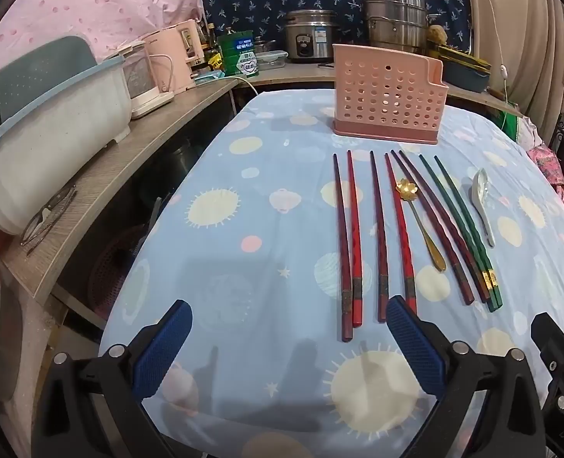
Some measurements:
Compute the depth of point <251, 238> in camera coordinates. Answer in cm. Round it. Format: JSON
=> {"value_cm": 23}
I'd like the distance from the camera to point <478, 205>. Answer in cm. Round it. Format: JSON
=> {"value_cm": 21}
Guess how far point <447, 296> is from the lens. Answer in cm. Round it. Format: JSON
=> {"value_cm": 16}
How far away does point <436, 231> sit from the point where this was shot, in cm? Round it. Format: JSON
=> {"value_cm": 21}
What distance separates point <334, 215> from the camera, in cm? Round it. Format: JSON
=> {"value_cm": 23}
Depth to point <347, 187>, please. Answer in cm. Round it. Format: JSON
=> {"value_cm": 26}
